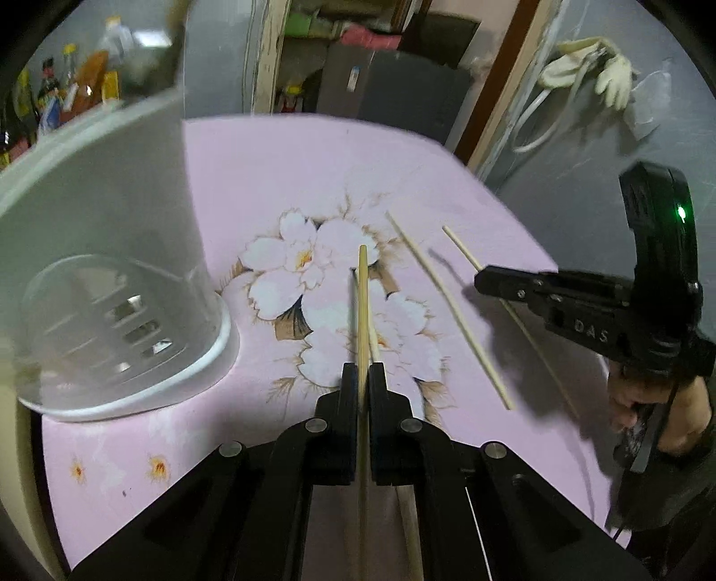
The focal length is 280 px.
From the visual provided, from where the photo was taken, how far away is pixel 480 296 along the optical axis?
20.6 centimetres

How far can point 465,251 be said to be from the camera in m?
0.220

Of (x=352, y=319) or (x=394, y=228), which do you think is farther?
(x=394, y=228)

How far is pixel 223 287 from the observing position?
0.520 feet

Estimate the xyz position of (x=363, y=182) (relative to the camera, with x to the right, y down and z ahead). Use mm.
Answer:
(4, -120, 258)

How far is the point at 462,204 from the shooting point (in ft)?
0.933

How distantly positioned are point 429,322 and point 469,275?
0.226ft

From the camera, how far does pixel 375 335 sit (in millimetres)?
161

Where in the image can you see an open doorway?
(381,58)

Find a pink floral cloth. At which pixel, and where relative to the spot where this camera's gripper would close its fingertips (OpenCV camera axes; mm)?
(278, 178), offset (-76, -150, 101)

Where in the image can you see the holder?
[112, 277]

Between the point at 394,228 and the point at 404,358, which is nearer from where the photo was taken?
the point at 404,358

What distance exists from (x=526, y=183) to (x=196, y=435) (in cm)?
102.7

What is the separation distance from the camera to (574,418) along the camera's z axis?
0.156 meters

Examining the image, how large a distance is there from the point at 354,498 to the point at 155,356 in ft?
0.354

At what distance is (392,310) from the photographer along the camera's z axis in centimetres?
17.7

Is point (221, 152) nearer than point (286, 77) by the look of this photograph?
Yes

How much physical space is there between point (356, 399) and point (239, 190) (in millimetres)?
205

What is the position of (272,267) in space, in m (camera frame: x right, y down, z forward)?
(-0.057, -0.022, 0.174)

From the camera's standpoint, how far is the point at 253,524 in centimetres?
4.0
